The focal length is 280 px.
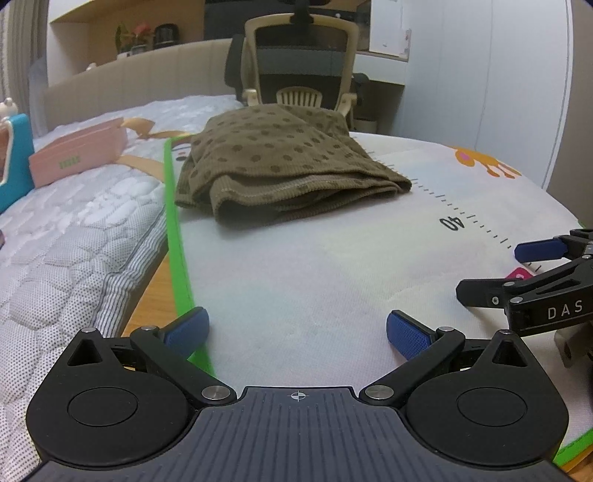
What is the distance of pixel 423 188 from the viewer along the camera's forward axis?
0.316m

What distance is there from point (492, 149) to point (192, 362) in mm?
1070

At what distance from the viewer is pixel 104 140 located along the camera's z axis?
15.27 inches

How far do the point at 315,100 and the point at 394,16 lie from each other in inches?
36.13

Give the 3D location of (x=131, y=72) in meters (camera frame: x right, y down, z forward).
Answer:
(-0.942, -0.975, 1.133)

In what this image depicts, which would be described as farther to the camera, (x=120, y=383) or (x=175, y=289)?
(x=175, y=289)

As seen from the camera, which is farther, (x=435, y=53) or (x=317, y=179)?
(x=435, y=53)

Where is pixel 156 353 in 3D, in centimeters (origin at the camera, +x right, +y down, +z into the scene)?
(-4.4, 3.5, 7.4)

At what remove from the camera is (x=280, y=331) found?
0.493 ft

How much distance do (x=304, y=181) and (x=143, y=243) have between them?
6.67 inches

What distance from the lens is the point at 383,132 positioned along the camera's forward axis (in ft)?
5.858

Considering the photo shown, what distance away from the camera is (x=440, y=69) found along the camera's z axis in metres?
0.979

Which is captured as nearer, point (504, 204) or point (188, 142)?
point (504, 204)

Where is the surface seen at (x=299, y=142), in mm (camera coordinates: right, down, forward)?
(3, -111, 291)

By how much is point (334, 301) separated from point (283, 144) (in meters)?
0.181

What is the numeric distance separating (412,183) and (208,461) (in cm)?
35.3

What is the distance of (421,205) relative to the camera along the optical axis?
27.7 centimetres

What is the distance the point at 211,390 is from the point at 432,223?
0.832ft

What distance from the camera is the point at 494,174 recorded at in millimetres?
391

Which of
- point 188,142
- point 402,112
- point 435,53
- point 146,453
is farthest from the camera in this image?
point 402,112

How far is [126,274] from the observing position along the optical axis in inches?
8.03

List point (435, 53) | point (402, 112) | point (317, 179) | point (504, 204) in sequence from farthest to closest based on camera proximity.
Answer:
1. point (402, 112)
2. point (435, 53)
3. point (504, 204)
4. point (317, 179)

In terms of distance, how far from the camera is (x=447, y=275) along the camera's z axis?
0.622 ft
